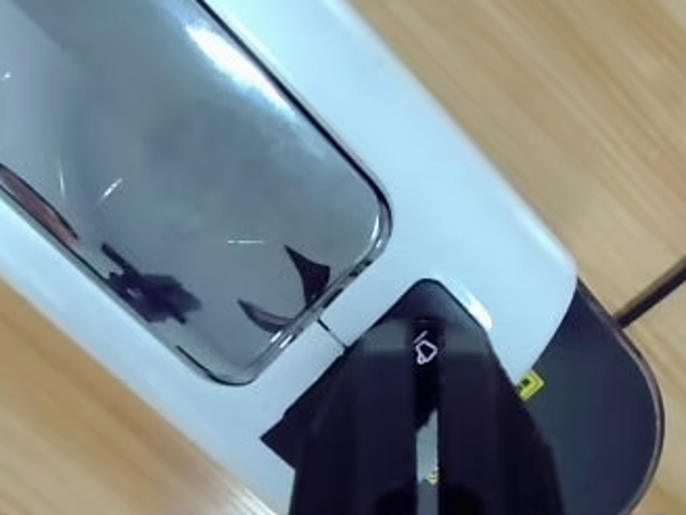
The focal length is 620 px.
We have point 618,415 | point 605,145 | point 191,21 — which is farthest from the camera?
point 605,145

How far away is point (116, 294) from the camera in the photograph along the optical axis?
127 millimetres

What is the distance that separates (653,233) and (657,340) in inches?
2.36

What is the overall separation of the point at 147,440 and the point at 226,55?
0.912 feet

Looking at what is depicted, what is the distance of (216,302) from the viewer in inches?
4.91

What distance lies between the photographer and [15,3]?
12.2 cm

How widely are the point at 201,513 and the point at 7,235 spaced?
266 mm

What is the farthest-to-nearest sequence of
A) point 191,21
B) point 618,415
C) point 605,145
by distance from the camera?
1. point 605,145
2. point 618,415
3. point 191,21

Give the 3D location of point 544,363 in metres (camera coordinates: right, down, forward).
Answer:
(0.058, 0.029, 0.171)

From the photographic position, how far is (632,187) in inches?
13.10

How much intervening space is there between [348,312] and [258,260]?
0.020 meters

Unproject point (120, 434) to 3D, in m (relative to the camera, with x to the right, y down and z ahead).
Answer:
(-0.124, 0.098, 0.348)

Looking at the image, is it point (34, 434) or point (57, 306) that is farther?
point (34, 434)

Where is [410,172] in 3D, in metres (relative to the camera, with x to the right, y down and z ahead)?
(0.013, -0.016, 0.125)

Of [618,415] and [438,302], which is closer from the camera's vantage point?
[438,302]

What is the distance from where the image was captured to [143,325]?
0.127m

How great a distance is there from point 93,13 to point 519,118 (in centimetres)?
25.5

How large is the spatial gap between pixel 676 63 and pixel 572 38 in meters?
0.057

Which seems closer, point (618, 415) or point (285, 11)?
point (285, 11)

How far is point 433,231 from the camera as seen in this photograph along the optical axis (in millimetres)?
124

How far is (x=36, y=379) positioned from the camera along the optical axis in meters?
0.349

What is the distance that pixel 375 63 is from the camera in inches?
5.02

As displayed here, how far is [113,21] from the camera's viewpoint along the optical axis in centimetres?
12.2
